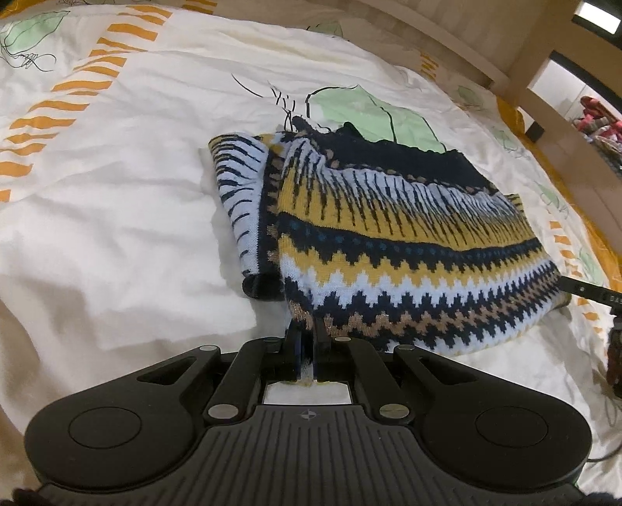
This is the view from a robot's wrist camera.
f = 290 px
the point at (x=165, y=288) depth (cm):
14
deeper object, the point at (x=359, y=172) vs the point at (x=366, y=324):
point at (x=359, y=172)
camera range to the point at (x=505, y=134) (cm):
77
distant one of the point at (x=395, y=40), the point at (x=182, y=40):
point at (x=395, y=40)
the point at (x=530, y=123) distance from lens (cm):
87
